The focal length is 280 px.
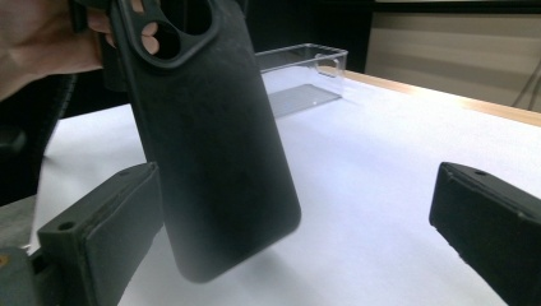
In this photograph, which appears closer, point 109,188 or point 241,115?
point 109,188

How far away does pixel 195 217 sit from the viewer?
0.437 ft

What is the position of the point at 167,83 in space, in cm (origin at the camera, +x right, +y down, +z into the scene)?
(-4.8, -3.2, 12.9)

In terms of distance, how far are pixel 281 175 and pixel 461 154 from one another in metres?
0.24

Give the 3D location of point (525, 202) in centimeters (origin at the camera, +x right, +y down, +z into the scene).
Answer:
(5.7, 1.1, 6.1)

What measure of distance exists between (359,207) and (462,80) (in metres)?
1.48

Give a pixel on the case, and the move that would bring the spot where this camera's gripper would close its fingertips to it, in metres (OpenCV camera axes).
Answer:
[217,147], offset (-0.035, -0.009, 0.026)

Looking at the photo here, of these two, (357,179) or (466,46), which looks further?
(466,46)

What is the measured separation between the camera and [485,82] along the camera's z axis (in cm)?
128.5

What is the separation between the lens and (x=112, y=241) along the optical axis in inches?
2.55

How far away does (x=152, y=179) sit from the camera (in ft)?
0.28

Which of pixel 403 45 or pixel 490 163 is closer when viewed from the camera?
pixel 490 163

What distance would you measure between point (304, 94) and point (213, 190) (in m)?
0.30

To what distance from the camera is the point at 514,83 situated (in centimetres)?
120.3

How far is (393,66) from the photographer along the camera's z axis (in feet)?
5.31

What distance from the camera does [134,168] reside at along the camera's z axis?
0.09 metres

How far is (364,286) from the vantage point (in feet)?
0.57

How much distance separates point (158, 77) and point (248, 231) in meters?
0.09
